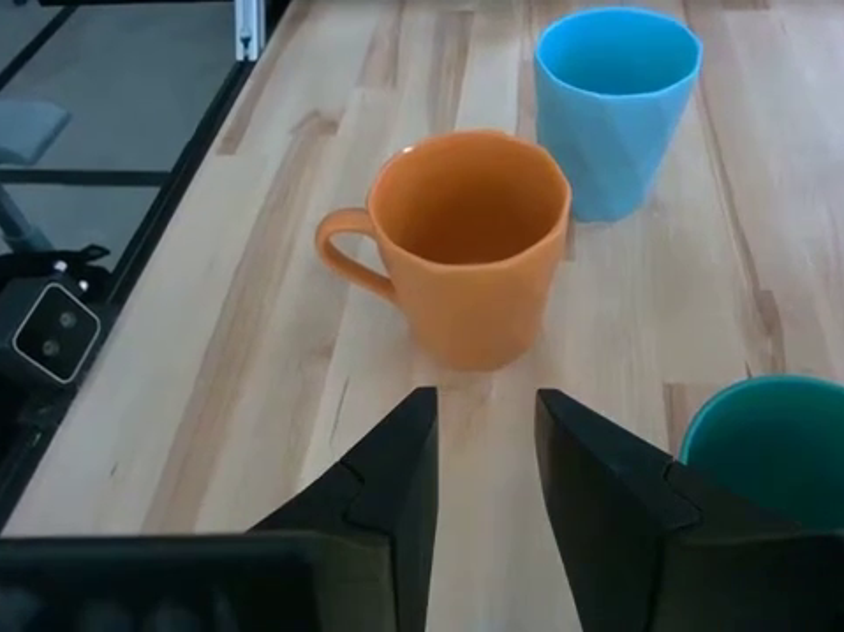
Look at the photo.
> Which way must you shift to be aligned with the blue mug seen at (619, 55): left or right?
right
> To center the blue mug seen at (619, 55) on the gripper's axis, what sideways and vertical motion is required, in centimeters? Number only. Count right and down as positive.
+9.0, -8.2
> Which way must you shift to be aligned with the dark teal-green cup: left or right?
right
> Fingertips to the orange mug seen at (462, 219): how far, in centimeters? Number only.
19.8
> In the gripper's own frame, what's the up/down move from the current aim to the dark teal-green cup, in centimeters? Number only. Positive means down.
+5.2
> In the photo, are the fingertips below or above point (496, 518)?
above
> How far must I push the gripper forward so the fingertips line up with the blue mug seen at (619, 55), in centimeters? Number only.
27.1
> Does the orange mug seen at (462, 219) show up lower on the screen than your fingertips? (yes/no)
no
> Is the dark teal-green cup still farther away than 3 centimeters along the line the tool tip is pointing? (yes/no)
yes
